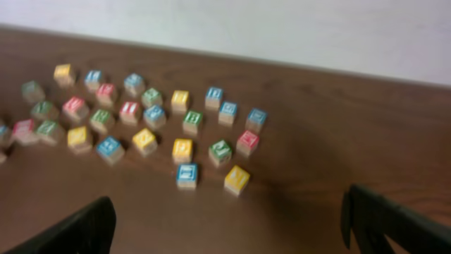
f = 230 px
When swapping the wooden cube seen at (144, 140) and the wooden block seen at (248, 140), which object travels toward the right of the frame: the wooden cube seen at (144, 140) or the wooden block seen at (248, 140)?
The wooden cube.

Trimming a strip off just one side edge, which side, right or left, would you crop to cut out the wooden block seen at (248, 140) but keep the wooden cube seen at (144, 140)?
Right.

